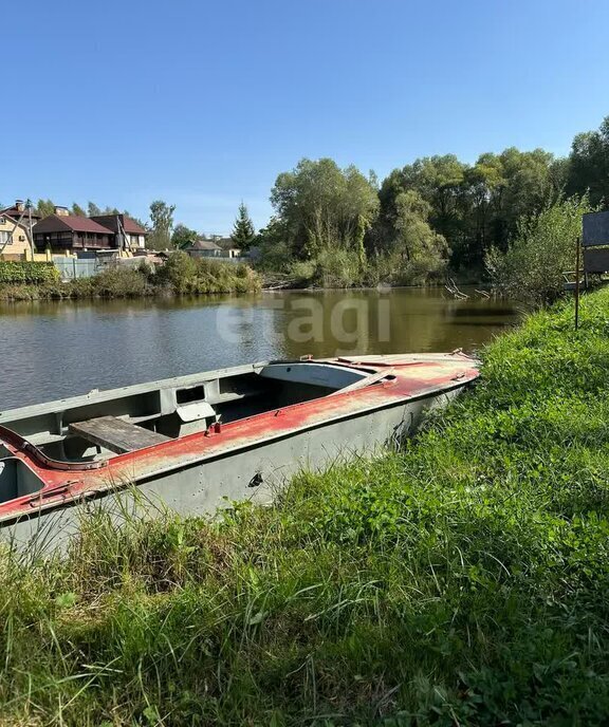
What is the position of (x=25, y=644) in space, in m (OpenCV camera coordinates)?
(-1.25, 1.26, 2.48)

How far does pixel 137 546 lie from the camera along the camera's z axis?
3430mm

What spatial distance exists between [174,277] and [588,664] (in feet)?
154

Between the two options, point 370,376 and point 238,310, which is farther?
point 238,310

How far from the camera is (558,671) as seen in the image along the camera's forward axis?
7.28 feet

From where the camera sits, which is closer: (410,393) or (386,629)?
(386,629)

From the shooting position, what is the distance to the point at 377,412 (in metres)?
6.25

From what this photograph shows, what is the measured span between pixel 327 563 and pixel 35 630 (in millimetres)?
1530

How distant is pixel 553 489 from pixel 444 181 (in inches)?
2364

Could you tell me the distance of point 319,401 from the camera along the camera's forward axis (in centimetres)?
641

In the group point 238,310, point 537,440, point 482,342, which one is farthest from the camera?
point 238,310

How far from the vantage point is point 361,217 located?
5919 cm

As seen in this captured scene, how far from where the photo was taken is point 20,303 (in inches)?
1602

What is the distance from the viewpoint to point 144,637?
2.57 metres

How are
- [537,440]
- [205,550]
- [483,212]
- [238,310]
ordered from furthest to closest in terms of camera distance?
[483,212] > [238,310] > [537,440] > [205,550]

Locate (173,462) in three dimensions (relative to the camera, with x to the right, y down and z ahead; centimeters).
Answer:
(-108, 82, 458)

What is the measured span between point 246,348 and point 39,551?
57.7 ft

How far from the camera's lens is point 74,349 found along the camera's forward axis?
66.1ft

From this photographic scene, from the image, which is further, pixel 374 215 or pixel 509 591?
pixel 374 215

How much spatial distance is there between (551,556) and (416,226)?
56024 mm

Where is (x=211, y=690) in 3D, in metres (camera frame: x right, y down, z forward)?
(-0.40, 1.42, 2.40)

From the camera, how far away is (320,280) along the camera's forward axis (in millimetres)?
54906

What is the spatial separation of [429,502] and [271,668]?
1706 mm
